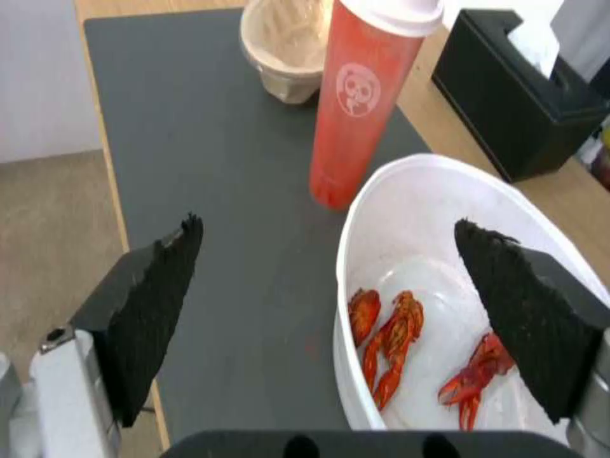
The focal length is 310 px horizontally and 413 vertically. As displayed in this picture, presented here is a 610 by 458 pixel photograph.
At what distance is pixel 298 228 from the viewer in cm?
34.4

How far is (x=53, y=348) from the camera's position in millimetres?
63

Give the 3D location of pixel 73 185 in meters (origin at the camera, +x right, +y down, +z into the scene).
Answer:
(-0.869, -0.119, 1.144)

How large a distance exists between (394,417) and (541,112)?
1.178 feet

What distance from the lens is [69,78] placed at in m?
1.062

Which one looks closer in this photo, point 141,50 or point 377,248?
point 377,248

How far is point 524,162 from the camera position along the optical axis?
436 mm

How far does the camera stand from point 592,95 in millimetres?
437

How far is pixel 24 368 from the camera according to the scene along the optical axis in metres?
0.875

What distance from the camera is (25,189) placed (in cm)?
110.8

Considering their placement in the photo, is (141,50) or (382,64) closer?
(382,64)

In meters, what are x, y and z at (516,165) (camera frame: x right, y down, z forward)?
(0.306, -0.068, 0.445)

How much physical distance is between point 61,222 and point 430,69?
1219 mm

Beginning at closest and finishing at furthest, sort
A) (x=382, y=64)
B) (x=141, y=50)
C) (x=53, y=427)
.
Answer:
1. (x=53, y=427)
2. (x=382, y=64)
3. (x=141, y=50)

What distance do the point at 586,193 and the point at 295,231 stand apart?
49.2 cm

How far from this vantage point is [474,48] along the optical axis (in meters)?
0.471

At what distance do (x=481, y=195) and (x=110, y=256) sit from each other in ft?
3.772

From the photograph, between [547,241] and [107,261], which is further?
[107,261]

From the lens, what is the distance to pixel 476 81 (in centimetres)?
47.6

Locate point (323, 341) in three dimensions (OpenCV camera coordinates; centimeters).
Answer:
(1.7, 8.0, 29.1)

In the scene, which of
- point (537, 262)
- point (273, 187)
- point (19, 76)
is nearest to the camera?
point (537, 262)

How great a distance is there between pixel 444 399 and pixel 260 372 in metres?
0.162

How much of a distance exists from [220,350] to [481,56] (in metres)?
0.478
